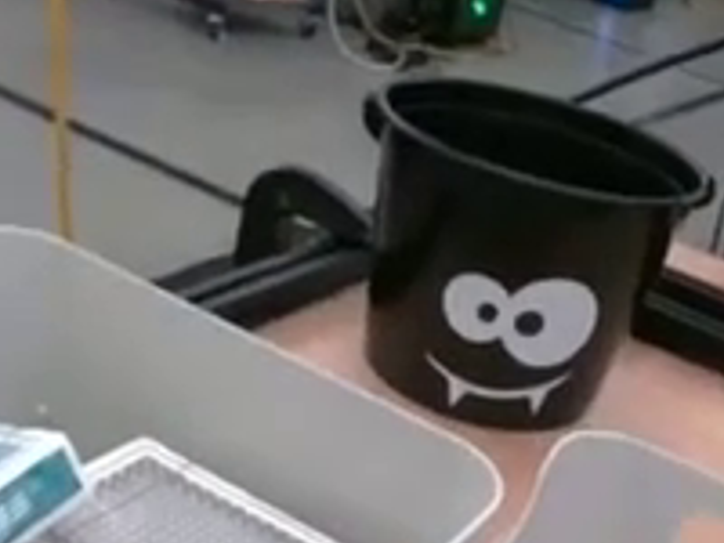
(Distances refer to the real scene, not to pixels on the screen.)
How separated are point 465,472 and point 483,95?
0.906ft

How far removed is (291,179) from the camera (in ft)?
2.068

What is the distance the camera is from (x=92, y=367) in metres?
0.392

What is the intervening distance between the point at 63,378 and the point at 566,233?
0.191 meters

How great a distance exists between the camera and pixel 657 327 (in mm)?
620

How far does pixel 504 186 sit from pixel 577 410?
0.397 feet

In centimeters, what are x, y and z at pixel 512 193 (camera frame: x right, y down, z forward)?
(5.8, -2.9, 44.8)

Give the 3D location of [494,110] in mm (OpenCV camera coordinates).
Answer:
(64, -74, 562)

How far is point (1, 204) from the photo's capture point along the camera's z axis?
8.672 feet

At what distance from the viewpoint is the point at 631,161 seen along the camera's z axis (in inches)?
21.39

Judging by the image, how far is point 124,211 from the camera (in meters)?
2.733

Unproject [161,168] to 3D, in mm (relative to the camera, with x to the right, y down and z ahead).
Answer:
(-474, -239, 2995)

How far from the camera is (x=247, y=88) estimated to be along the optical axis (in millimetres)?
3737

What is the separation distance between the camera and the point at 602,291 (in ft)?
1.549

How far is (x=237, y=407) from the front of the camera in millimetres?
364

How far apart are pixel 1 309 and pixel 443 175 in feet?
0.549
